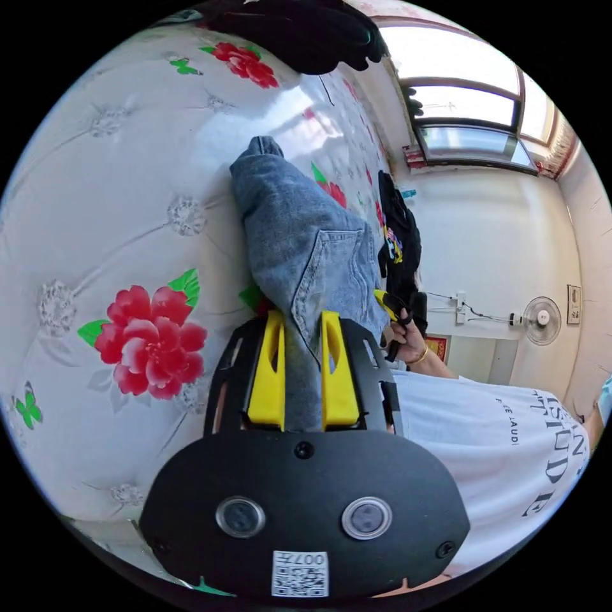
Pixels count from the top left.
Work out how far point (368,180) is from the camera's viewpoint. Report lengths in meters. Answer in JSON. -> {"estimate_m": 0.729}
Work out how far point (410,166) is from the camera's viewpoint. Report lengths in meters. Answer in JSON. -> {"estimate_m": 2.040}
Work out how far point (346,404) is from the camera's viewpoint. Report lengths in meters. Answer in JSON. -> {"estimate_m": 0.066}
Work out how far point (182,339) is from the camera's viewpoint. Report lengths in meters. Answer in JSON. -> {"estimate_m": 0.090}
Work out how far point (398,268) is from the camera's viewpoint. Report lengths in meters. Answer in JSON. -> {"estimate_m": 1.035}
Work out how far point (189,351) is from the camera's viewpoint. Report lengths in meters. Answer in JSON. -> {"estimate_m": 0.093}
